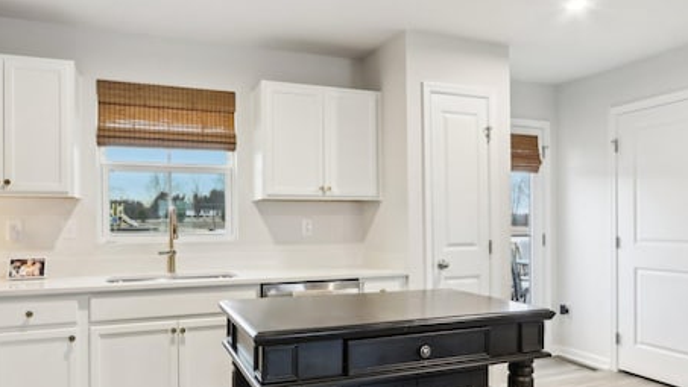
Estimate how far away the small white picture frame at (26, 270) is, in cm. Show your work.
Opposite edges: (8, 269), (45, 268)
Real span ≈ 22.5 cm
Apparent span = √((45 - 8)² + (269 - 268)²) = 37 px
Focal length ≈ 520 px
Distance from the camera = focal length · real span / apparent span = 520 · 22.5 / 37 = 316.2 cm
